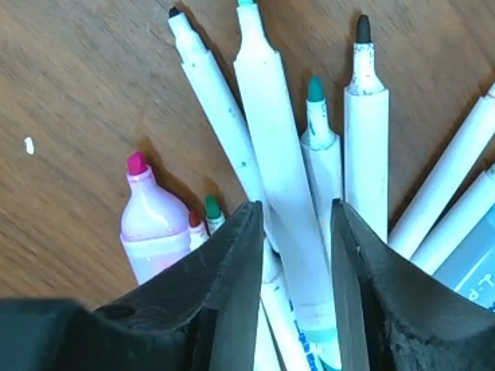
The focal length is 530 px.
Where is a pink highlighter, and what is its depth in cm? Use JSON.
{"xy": [158, 215], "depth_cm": 15.5}
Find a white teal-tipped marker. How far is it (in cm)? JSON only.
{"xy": [273, 120], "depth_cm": 14.6}
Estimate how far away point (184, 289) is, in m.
0.085
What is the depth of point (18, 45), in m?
0.144
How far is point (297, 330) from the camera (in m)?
0.180
